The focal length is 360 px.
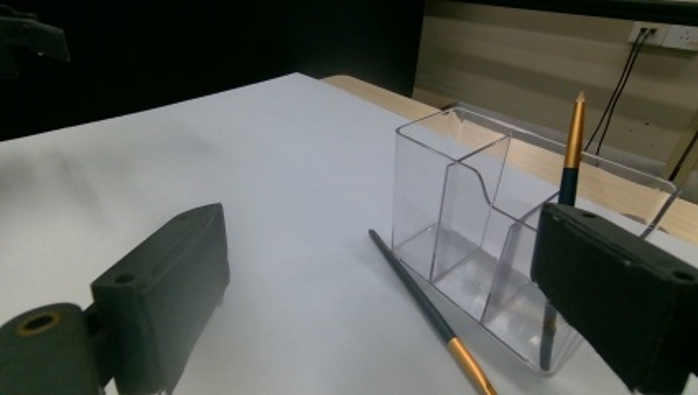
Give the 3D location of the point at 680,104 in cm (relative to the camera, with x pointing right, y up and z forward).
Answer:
(100.0, 27.6, 107.0)

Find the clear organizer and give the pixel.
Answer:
(461, 223)

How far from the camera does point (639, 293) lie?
6.4cm

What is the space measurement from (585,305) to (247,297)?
207 millimetres

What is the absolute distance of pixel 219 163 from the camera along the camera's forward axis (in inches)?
15.34

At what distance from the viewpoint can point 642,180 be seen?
16.7cm

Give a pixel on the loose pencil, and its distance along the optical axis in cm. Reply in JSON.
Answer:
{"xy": [428, 313], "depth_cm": 22.2}

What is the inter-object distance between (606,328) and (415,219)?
0.519 ft

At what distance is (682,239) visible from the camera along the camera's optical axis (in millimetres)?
296

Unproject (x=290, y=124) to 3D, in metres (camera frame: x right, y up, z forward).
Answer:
(-0.075, 0.094, 0.466)

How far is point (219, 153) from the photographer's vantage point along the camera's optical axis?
0.405 meters

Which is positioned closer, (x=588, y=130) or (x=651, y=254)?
(x=651, y=254)

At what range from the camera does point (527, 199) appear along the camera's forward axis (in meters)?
0.225

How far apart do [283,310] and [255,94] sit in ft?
1.362

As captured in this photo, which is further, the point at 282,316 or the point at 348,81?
the point at 348,81

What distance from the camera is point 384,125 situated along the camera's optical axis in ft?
1.494

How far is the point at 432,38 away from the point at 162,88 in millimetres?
1228

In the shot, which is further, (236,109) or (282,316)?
(236,109)

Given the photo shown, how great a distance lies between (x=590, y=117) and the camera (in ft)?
4.141
